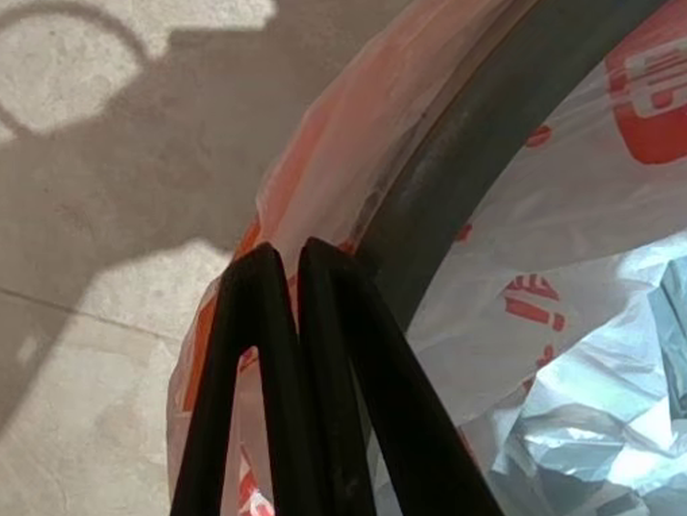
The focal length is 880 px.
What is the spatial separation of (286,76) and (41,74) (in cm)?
12.9

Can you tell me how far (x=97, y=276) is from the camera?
0.462m

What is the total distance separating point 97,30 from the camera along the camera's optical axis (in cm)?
43.1

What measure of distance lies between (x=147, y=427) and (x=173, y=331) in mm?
61

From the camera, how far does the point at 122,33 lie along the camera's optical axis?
0.430 metres

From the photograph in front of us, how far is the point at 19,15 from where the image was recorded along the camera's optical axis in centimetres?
43.3

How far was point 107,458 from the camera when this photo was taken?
49.0cm

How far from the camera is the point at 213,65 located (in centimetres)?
42.9

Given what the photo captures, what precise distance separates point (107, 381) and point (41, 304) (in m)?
0.057

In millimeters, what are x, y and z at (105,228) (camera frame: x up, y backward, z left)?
(15, -455, 129)

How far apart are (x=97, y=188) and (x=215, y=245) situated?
7.0 cm

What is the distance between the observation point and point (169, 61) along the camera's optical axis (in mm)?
431

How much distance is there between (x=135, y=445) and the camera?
485 millimetres

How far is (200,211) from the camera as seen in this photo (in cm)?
44.6

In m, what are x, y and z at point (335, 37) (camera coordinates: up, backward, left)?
(0.103, -0.421, 0.007)

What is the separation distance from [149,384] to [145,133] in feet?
0.458

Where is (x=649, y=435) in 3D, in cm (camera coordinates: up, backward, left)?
(-5.3, -26.8, -8.8)
